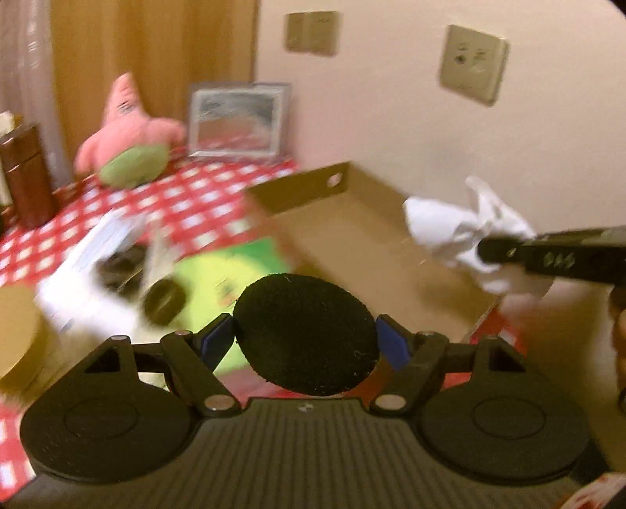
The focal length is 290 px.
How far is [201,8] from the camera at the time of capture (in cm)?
47.4

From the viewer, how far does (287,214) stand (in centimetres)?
46.9

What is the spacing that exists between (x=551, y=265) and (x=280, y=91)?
1.867ft

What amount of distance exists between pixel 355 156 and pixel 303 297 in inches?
16.56

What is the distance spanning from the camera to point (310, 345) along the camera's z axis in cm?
12.9

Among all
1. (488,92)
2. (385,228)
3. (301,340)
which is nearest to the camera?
(301,340)

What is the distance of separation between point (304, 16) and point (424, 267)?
520 mm

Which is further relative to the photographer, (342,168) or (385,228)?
(342,168)

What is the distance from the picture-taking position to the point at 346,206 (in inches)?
19.82

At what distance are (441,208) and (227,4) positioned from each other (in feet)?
2.258

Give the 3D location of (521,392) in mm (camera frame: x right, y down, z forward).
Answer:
(53, 35, 51)

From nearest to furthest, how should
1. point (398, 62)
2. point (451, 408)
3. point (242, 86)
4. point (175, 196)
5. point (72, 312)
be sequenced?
point (451, 408), point (72, 312), point (398, 62), point (175, 196), point (242, 86)

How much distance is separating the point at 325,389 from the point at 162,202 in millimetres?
466

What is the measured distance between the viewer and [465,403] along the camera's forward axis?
0.174 feet

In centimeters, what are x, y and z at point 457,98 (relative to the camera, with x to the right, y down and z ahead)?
(19.7, -19.5, 30.7)

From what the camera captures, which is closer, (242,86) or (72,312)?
(72,312)

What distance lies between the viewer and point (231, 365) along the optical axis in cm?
18.9

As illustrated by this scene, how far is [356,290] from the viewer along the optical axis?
0.358m

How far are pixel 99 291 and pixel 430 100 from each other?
1.526ft

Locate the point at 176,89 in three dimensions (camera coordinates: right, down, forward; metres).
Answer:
(-0.306, -0.378, 0.571)

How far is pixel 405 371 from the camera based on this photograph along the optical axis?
0.231 feet

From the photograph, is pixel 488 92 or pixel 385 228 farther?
pixel 385 228

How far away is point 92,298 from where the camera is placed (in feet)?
0.764
